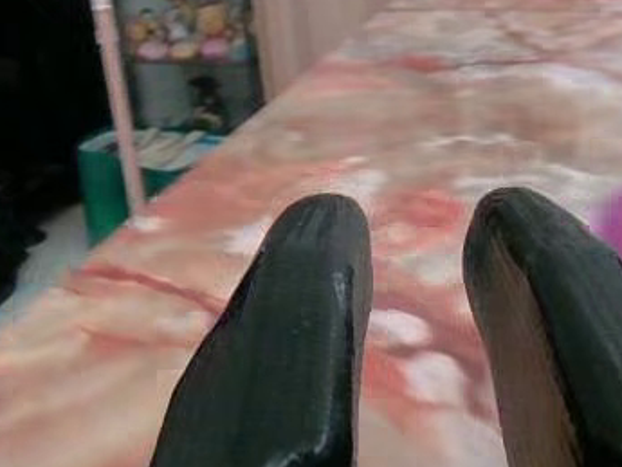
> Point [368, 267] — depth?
Somewhere near 9 cm.
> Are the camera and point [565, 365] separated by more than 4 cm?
yep
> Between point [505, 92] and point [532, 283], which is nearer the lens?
Point [532, 283], it seems.
